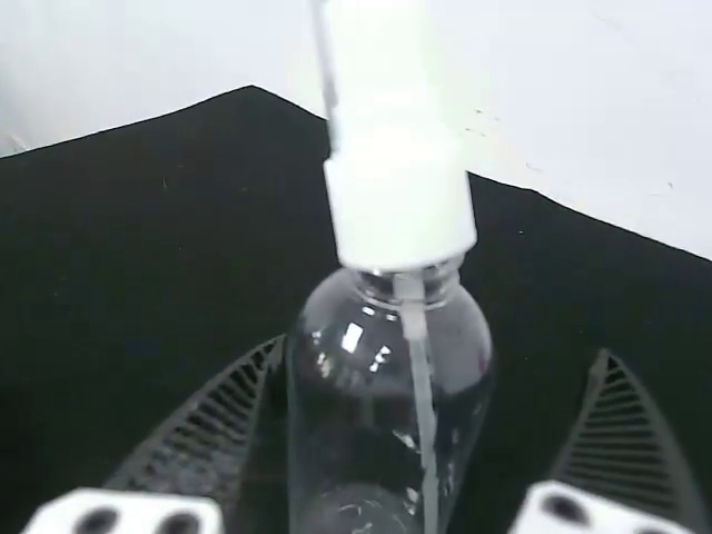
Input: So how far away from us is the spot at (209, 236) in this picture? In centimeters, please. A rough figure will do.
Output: Roughly 27 cm.
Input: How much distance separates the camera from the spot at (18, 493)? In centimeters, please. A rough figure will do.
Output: The spot at (18, 493) sits about 16 cm away.
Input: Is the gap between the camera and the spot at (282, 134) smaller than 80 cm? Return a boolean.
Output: True
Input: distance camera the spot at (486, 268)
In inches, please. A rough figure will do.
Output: That's 11 in.
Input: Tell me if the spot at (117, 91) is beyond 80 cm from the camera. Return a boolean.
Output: False
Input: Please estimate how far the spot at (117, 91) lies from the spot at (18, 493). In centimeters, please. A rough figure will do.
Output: They're about 58 cm apart.
